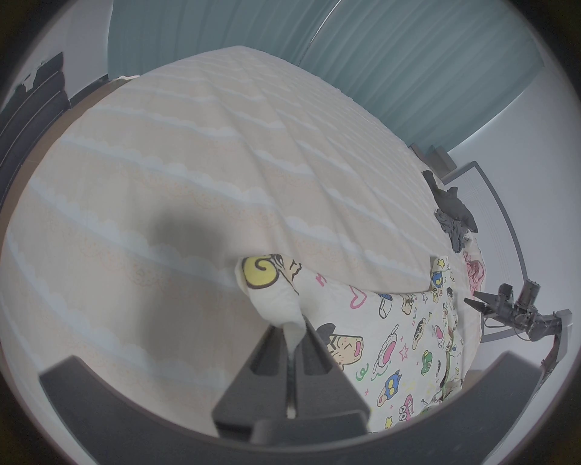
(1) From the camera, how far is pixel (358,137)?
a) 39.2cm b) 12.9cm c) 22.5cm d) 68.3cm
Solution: a
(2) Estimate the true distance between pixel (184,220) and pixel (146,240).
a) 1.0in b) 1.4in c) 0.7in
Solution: b
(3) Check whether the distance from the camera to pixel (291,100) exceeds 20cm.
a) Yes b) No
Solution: a
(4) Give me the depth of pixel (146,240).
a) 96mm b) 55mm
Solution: a
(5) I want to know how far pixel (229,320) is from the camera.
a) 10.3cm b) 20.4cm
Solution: a
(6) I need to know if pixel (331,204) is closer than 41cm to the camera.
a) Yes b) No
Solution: a
